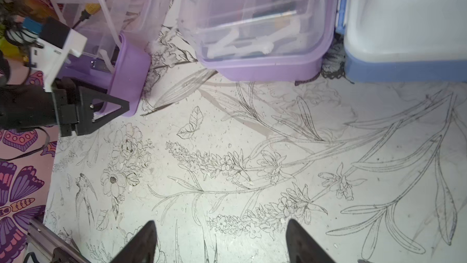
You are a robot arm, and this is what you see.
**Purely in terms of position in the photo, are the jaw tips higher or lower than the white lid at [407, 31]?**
In the photo, the jaw tips appear lower than the white lid at [407, 31].

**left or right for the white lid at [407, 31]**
Right for the white lid at [407, 31].

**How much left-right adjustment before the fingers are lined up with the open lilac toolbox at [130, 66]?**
18.6 cm to the left or so.

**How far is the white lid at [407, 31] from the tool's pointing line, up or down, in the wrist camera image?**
Should be 9.1 cm up.

